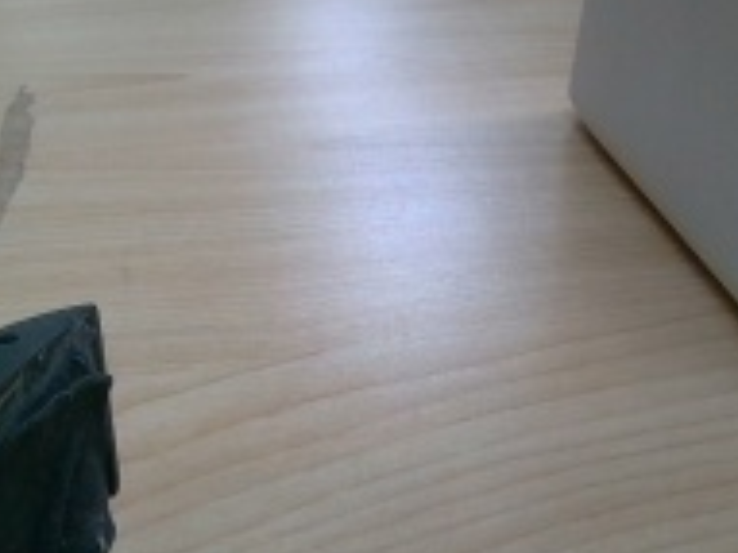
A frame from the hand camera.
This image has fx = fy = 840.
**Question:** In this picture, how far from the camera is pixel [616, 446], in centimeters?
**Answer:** ~17.2 centimeters

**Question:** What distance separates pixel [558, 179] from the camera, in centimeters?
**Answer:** ~25.5 centimeters

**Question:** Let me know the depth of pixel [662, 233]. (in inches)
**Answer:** ~9.2 inches

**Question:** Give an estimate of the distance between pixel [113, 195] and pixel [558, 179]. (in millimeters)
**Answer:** ~129 millimeters

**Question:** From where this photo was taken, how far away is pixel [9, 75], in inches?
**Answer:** ~11.4 inches

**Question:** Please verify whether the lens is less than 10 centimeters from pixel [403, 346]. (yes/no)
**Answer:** no

